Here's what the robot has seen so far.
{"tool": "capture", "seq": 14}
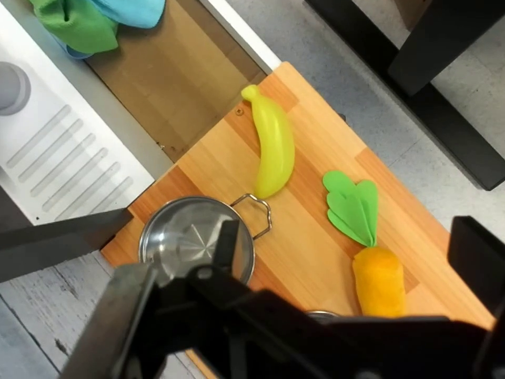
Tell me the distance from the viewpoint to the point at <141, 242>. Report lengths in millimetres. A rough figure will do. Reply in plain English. About 342 millimetres.
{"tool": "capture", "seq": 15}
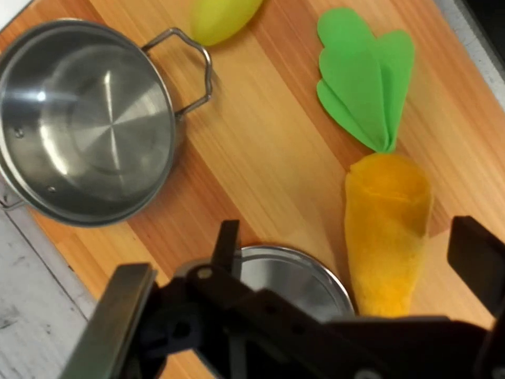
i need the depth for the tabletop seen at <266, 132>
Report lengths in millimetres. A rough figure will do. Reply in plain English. Roughly 208 millimetres.
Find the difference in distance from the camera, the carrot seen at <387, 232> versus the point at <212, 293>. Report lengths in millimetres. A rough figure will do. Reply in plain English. The carrot seen at <387, 232> is farther by 78 millimetres.
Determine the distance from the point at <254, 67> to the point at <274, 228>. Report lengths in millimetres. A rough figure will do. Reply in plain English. My estimate is 88 millimetres.
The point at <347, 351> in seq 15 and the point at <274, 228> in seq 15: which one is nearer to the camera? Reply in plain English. Closer: the point at <347, 351> in seq 15
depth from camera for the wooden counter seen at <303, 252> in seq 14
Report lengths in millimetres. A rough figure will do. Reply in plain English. The wooden counter seen at <303, 252> in seq 14 sits about 346 millimetres away.
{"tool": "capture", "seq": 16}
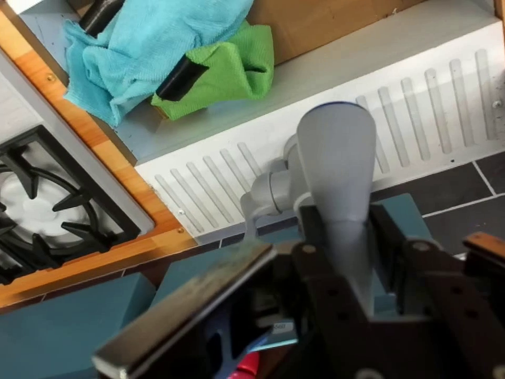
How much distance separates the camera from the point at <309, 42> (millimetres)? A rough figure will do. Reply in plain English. The point at <309, 42> sits about 381 millimetres away.
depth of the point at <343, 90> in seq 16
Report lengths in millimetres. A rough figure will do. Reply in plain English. It's about 310 millimetres away.
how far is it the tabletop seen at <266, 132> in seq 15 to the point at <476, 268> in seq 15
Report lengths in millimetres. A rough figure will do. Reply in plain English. Close to 121 millimetres.
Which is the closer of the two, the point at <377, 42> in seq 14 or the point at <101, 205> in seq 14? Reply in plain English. The point at <101, 205> in seq 14 sits closer.
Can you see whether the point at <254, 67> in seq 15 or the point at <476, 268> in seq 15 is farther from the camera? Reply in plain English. It's the point at <254, 67> in seq 15.
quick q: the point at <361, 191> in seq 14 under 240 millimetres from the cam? nope
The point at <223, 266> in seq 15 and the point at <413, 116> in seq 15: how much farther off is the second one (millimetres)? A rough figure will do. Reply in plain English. Approximately 72 millimetres.
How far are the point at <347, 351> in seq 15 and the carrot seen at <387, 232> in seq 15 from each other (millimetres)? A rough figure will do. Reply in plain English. Around 117 millimetres, point to point.
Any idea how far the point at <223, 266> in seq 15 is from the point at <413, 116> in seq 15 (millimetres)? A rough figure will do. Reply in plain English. Best guess: 131 millimetres.
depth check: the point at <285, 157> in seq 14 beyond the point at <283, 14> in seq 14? nope
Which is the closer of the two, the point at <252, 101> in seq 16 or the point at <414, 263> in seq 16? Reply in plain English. Should be the point at <414, 263> in seq 16.
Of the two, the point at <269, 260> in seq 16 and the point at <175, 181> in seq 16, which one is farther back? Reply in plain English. The more distant is the point at <175, 181> in seq 16.
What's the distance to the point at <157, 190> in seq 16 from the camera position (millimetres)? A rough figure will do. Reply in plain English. It's 395 millimetres away.
